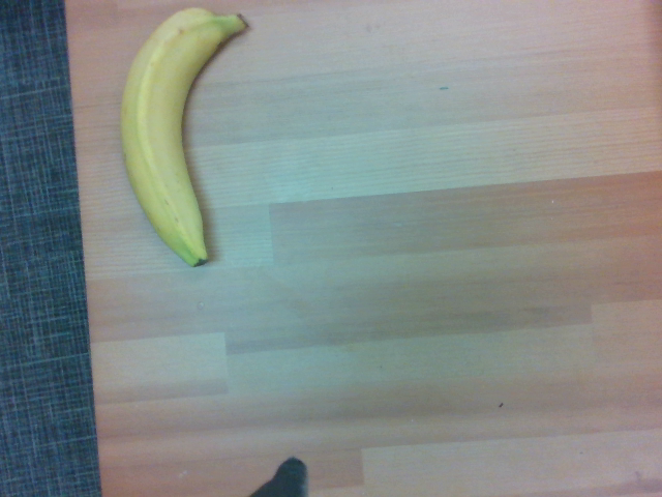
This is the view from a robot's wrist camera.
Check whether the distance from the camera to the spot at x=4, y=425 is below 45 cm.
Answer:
No
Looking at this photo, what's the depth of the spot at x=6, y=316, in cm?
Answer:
86.3 cm
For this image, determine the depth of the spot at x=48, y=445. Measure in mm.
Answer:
859 mm
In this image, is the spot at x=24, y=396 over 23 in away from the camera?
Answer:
Yes
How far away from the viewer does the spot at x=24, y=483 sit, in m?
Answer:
0.855 m
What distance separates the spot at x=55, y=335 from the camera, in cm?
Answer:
86.4 cm
